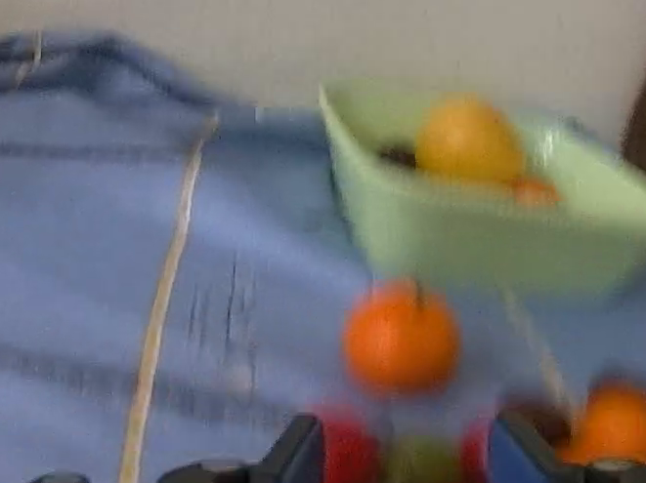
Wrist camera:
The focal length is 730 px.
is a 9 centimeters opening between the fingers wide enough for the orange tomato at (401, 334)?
Yes
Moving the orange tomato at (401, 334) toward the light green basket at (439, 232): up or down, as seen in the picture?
up
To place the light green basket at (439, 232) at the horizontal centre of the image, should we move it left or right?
left
